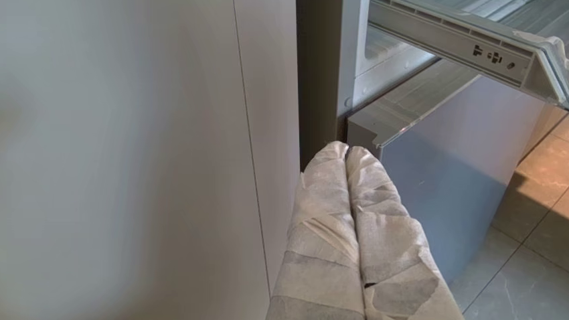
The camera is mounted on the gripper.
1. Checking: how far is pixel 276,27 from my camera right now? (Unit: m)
It's roughly 0.373 m from the lens.
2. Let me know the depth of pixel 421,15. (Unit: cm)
43.3 cm from the camera.
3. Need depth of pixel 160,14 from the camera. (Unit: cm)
That's 29.4 cm.
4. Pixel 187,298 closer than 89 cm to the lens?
Yes.
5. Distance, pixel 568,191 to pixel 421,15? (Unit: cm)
About 128.4 cm.
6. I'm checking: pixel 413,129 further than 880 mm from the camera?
No.
